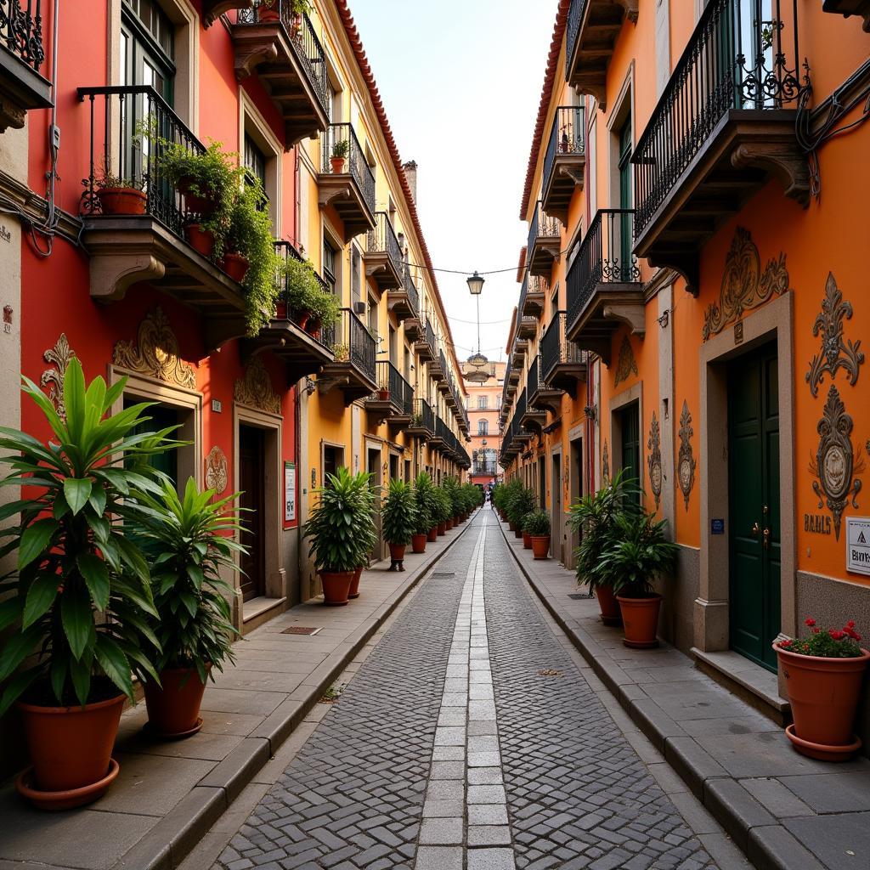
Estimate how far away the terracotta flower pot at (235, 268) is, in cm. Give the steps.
Edges: (236, 251), (236, 282)
Physical size ≈ 29.2 cm
Apparent size = 282 − 251 = 31 px
Focal length ≈ 700 px
Depth = focal length × physical size ÷ apparent size = 700 × 29.2 ÷ 31 = 659.4 cm
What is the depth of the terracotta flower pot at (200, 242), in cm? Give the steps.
Edges: (200, 225), (200, 254)
Physical size ≈ 25.7 cm
Apparent size = 254 − 225 = 29 px
Depth = focal length × physical size ÷ apparent size = 700 × 25.7 ÷ 29 = 620.3 cm
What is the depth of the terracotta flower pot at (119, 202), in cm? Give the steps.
Edges: (99, 200), (147, 200)
Physical size ≈ 34.7 cm
Apparent size = 147 − 99 = 48 px
Depth = focal length × physical size ÷ apparent size = 700 × 34.7 ÷ 48 = 506.0 cm
